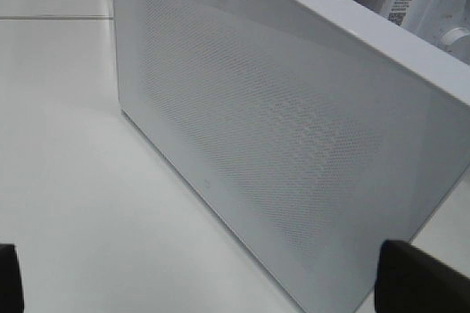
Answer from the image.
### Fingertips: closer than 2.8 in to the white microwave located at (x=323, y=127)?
no

